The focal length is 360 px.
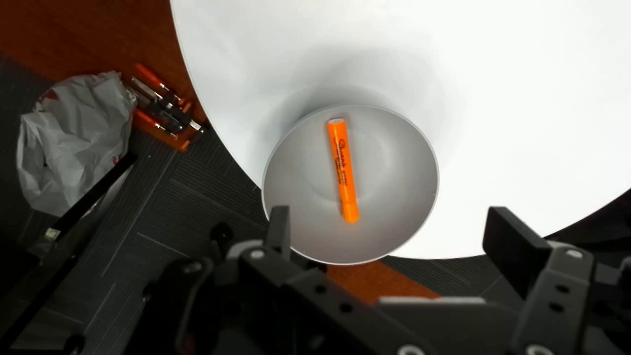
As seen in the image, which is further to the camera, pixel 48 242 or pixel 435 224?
pixel 48 242

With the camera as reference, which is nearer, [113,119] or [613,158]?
[613,158]

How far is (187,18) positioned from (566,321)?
34.6 centimetres

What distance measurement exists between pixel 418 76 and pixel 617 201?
149.2 cm

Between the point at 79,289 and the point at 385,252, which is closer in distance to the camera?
the point at 385,252

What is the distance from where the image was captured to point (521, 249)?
132 mm

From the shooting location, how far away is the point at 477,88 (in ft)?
1.27

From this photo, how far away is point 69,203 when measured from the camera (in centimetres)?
96.0

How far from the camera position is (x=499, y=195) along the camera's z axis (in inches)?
17.78

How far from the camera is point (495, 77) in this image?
0.38 m

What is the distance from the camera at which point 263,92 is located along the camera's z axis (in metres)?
0.36

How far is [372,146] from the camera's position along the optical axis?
398 mm

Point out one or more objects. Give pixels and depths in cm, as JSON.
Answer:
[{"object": "bowl", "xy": [399, 187], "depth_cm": 40.7}, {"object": "marker", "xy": [343, 169], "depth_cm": 38.9}]

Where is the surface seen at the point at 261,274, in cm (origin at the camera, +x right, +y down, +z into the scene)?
(-1.6, 2.8, 10.4)

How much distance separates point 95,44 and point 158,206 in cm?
50.7

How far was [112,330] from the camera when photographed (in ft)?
4.61

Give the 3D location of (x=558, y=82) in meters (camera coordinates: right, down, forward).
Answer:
(0.260, -0.104, 0.391)

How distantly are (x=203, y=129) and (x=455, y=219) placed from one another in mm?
840
